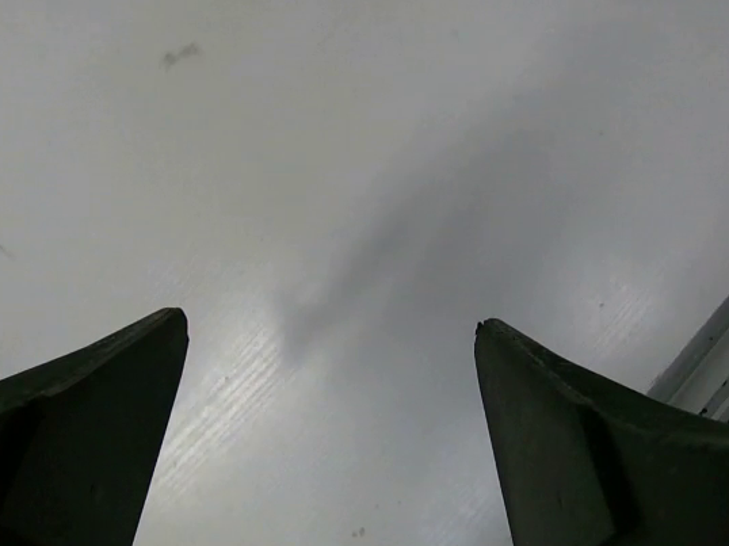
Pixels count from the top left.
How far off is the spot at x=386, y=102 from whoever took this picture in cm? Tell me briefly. Somewhere near 35.6 centimeters.
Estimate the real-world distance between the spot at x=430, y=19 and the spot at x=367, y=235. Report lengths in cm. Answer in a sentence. It's about 15.4 centimeters.
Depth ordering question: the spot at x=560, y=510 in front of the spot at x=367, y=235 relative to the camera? Yes.
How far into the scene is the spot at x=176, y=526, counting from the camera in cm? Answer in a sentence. The depth is 34.0 centimeters.
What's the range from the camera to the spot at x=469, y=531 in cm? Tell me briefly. About 34.9 centimeters.
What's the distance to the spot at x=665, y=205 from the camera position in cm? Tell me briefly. About 36.2 centimeters.
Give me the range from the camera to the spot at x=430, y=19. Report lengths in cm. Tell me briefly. Roughly 36.0 centimeters.
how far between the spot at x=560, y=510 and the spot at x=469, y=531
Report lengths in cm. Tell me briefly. Around 29.0 centimeters.
